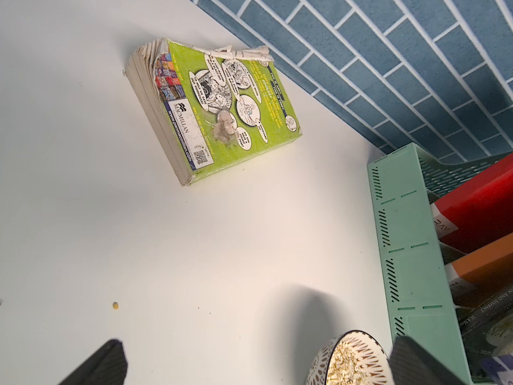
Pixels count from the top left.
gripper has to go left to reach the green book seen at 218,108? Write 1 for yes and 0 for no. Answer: 1
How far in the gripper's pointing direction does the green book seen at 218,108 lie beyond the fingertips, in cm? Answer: Approximately 22.9 cm.
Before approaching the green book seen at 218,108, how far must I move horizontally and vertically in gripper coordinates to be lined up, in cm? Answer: 4.2 cm to the left / 2.4 cm up.
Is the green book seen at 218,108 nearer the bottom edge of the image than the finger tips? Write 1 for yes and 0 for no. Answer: 0.
